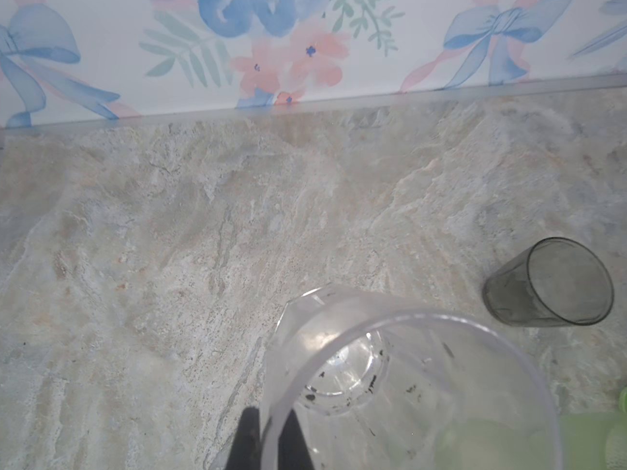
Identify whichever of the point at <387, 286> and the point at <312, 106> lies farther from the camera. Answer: the point at <312, 106>
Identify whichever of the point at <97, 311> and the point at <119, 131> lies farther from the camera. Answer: the point at <119, 131>
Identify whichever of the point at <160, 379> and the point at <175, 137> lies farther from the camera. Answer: the point at <175, 137>
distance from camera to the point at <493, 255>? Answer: Around 401 mm.
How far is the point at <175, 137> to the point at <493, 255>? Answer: Around 406 mm, point to point.
